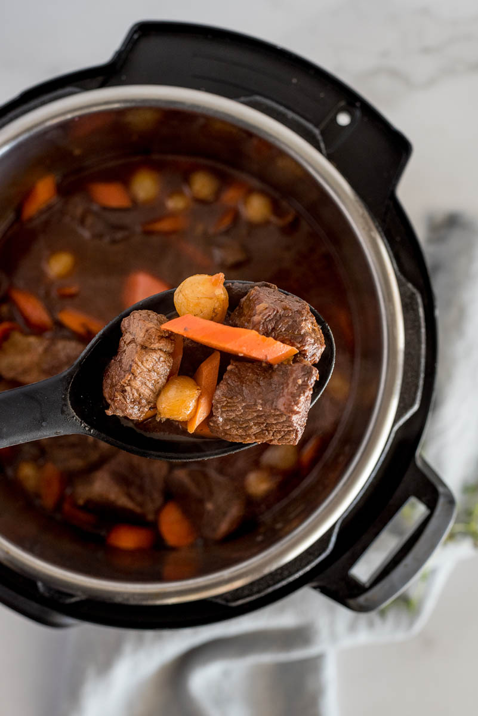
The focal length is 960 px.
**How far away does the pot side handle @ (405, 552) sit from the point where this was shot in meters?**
Approximately 0.453 metres

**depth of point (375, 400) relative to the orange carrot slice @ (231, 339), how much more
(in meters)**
Approximately 0.069 metres

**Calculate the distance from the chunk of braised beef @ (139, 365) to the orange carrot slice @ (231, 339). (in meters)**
Approximately 0.038 metres

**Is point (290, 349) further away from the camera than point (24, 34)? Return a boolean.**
False

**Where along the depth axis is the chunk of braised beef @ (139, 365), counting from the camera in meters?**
Approximately 0.376 metres

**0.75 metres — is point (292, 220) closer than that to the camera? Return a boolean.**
True

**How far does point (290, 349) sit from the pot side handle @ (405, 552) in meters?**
Approximately 0.138 metres

